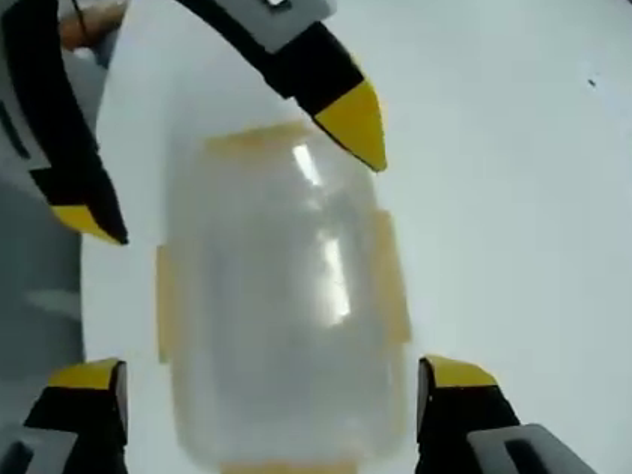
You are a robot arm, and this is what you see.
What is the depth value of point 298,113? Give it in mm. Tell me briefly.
Relative to the camera, point 298,113 sits at a depth of 255 mm.

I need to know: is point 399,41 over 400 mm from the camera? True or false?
False.

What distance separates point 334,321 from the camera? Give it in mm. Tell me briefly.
The distance from the camera to point 334,321 is 204 mm.

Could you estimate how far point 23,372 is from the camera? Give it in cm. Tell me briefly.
Point 23,372 is at a depth of 15.4 cm.

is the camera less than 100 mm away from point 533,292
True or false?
False.

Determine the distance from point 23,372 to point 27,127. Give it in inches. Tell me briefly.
Point 23,372 and point 27,127 sit about 8.5 in from each other.

